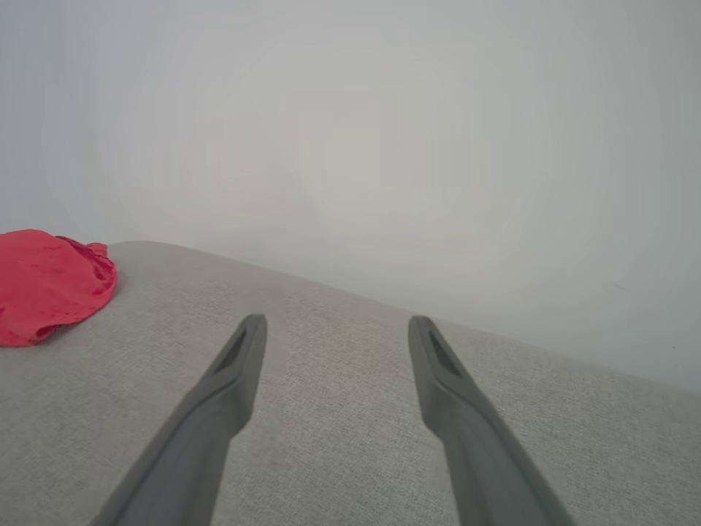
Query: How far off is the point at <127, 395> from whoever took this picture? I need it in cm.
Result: 26.9 centimeters
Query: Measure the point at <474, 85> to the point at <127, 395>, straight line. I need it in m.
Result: 0.448 meters
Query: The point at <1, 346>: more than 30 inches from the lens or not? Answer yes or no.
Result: no
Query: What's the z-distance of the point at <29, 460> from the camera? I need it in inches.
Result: 8.8 inches
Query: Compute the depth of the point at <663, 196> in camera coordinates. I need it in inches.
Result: 14.7 inches
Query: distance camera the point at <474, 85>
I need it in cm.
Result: 40.1 centimeters
